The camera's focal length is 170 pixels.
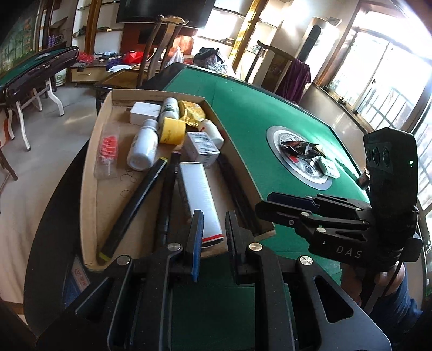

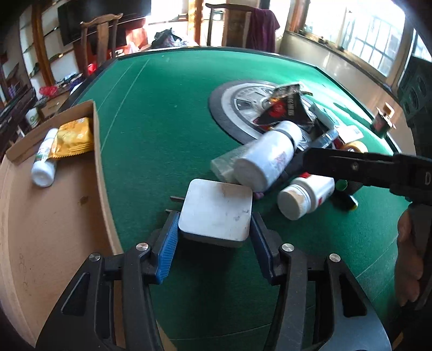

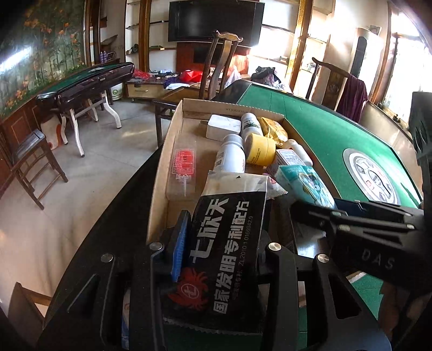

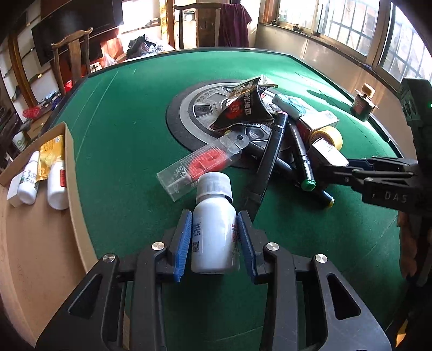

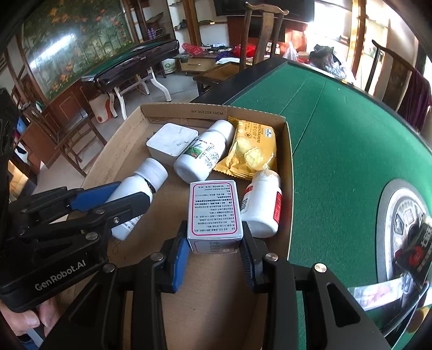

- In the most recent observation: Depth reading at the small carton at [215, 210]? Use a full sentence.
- The small carton at [215, 210] appears at a camera distance of 107 mm.
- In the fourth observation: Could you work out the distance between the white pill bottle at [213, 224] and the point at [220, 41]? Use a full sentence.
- Measured in 3D, the distance from the white pill bottle at [213, 224] to the point at [220, 41] is 1290 mm.
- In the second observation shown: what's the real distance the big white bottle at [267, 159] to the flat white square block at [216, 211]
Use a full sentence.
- distance from the big white bottle at [267, 159] to the flat white square block at [216, 211] is roughly 55 mm
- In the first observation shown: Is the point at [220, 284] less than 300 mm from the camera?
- Yes.
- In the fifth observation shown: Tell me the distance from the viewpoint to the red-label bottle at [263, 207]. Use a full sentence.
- The distance from the camera to the red-label bottle at [263, 207] is 124 mm.
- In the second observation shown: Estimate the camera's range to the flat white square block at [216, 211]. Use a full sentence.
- Looking through the camera, the flat white square block at [216, 211] is about 113 mm away.
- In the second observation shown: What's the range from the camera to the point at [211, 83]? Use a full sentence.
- The point at [211, 83] has a depth from the camera of 283 mm.
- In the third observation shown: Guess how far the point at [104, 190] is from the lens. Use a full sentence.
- The depth of the point at [104, 190] is 1067 mm.
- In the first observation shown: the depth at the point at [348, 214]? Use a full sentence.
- The camera sees the point at [348, 214] at a depth of 133 mm.
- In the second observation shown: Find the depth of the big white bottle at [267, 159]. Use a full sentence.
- Looking through the camera, the big white bottle at [267, 159] is about 123 mm away.
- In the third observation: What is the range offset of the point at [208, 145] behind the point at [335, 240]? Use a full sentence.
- Measured from the camera, the point at [208, 145] sits behind the point at [335, 240] by 173 mm.
